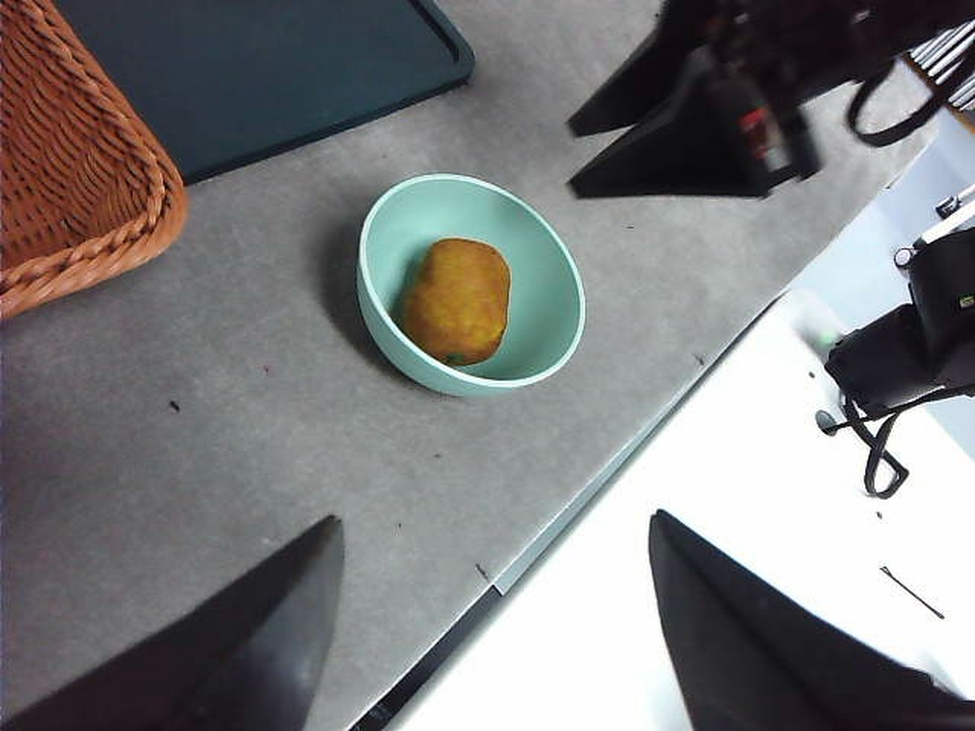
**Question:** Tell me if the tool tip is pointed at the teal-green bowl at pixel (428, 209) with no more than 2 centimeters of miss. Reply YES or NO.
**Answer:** NO

